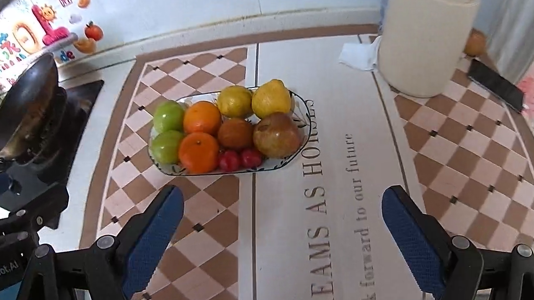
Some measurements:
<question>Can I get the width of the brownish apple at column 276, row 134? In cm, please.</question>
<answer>I'd say 6.2 centimeters.</answer>
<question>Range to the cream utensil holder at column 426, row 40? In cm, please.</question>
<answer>33.9 centimeters.</answer>
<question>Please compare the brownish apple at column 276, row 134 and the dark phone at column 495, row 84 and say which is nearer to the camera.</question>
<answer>Should be the brownish apple.</answer>
